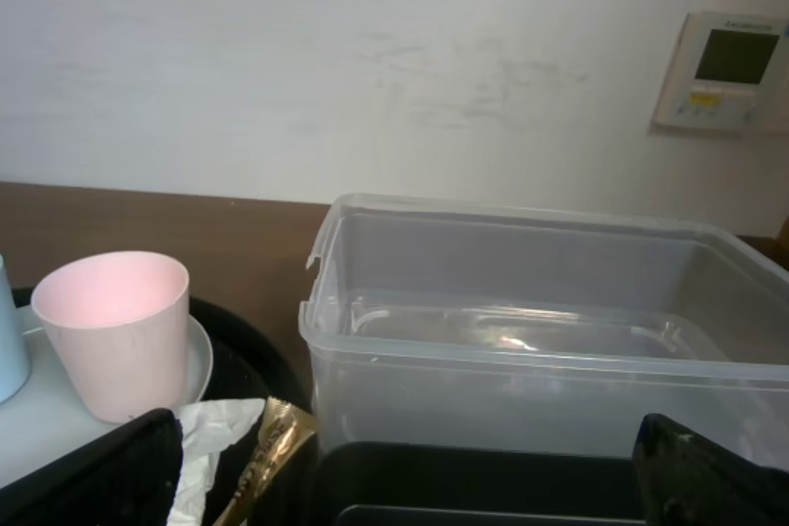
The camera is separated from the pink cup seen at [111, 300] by 29.4 centimetres.
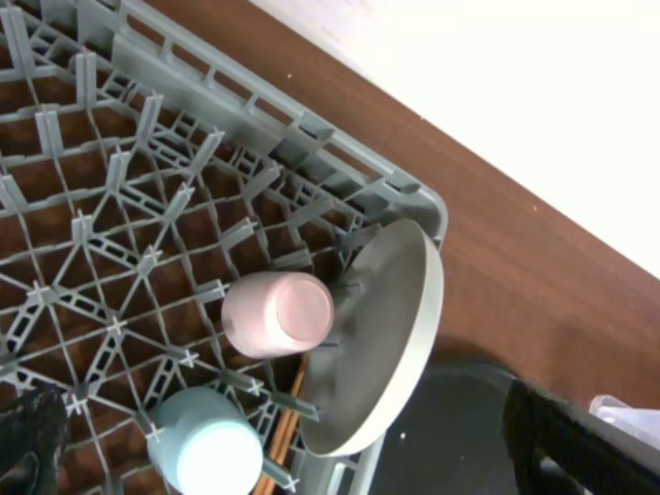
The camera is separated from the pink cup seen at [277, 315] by 32.0 centimetres.
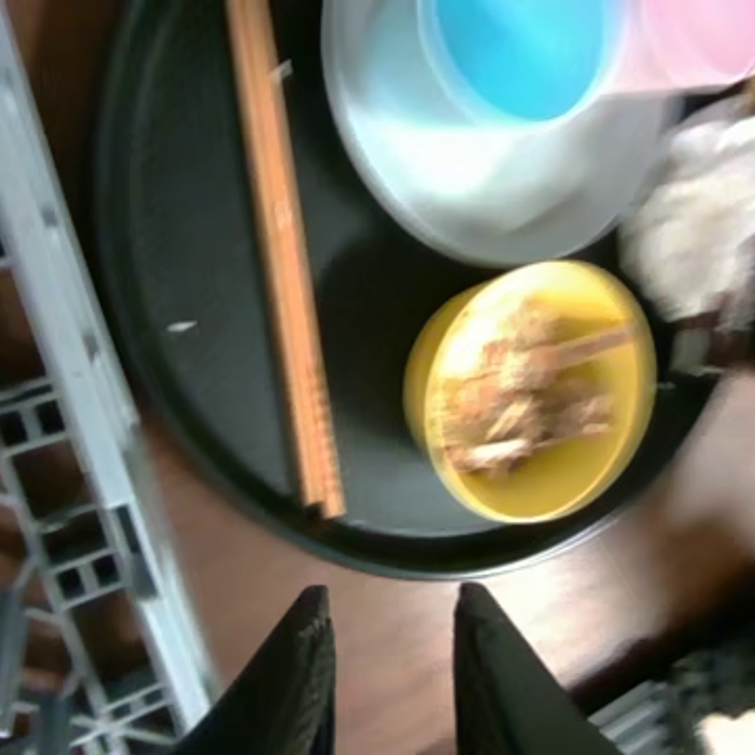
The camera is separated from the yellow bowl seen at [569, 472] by 34.7 centimetres.
